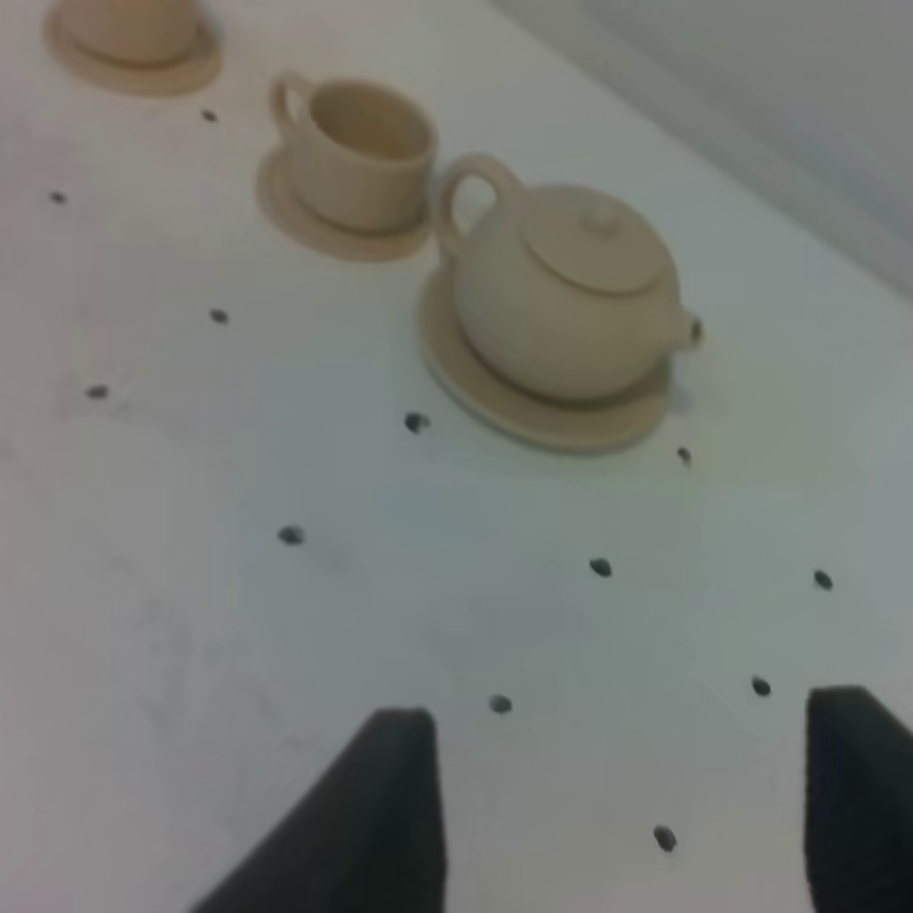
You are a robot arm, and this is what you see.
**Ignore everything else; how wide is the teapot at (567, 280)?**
3 in

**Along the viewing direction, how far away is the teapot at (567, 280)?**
16 in

